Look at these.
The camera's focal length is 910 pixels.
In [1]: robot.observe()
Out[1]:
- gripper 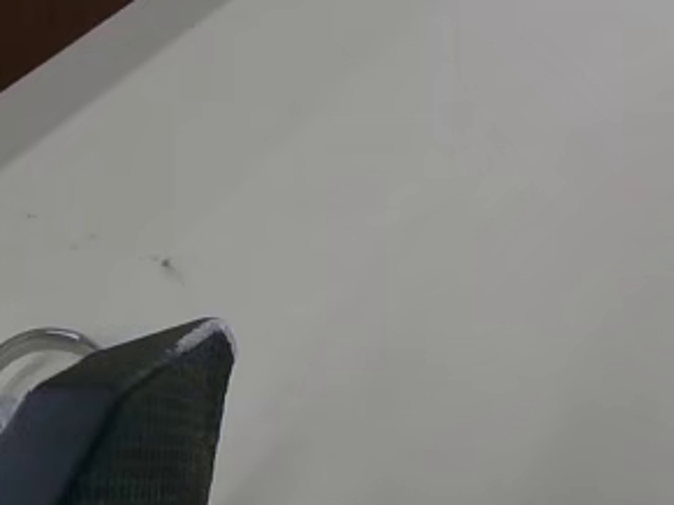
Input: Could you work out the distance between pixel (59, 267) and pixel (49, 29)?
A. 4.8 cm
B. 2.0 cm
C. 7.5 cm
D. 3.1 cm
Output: C
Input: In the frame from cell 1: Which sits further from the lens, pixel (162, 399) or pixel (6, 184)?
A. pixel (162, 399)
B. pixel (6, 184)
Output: B
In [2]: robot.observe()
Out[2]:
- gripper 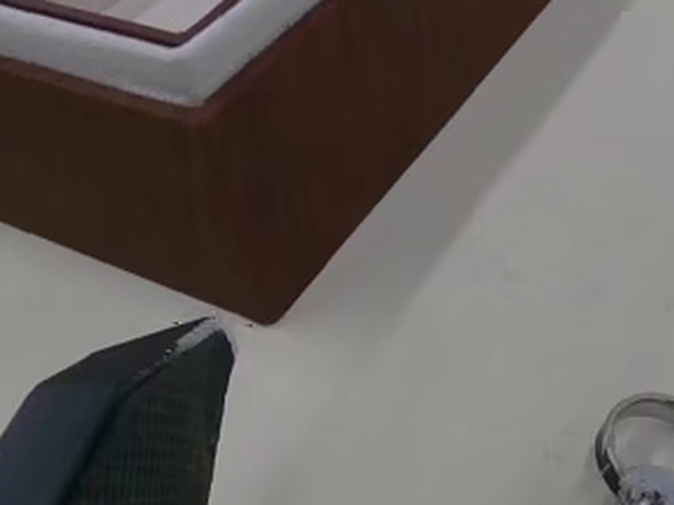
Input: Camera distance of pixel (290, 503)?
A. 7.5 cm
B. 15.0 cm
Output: B
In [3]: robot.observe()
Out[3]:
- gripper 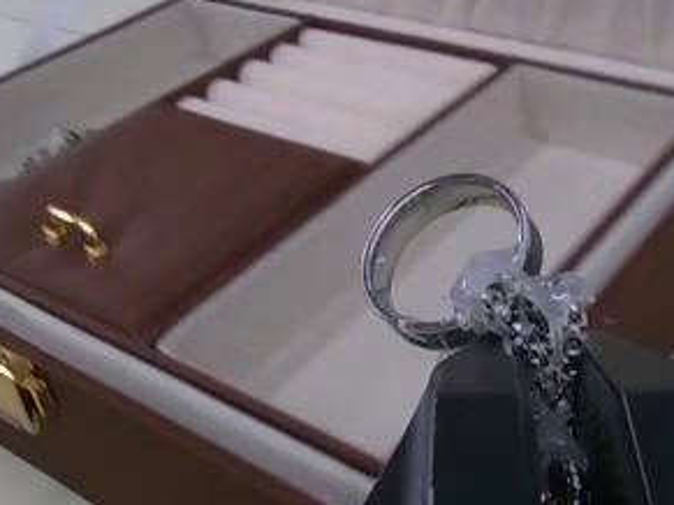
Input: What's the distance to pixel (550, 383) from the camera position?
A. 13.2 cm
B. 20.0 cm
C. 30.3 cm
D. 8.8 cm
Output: D
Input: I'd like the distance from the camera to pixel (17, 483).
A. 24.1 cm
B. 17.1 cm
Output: A
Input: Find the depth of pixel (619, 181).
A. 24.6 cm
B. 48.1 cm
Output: A
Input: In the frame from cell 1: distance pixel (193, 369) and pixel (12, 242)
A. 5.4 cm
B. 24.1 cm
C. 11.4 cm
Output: C
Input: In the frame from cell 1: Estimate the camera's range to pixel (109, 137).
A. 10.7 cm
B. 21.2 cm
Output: B
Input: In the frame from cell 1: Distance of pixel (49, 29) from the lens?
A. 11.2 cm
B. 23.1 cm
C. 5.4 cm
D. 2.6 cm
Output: B
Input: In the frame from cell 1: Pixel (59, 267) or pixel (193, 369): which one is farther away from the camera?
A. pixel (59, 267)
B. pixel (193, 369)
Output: A
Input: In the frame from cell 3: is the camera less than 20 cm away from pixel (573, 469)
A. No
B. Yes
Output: B
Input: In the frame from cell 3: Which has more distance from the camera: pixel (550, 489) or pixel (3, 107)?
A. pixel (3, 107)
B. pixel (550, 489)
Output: A
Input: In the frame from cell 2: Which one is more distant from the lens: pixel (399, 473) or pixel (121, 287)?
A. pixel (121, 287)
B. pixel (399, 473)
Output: A
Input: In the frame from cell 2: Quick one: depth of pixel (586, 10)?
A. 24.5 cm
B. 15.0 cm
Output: A
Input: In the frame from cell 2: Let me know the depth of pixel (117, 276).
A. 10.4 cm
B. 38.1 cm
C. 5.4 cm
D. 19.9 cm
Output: D
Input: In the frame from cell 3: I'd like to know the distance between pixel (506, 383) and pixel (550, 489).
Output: 1.2 cm
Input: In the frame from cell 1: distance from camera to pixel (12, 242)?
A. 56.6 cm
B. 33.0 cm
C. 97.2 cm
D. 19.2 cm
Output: D
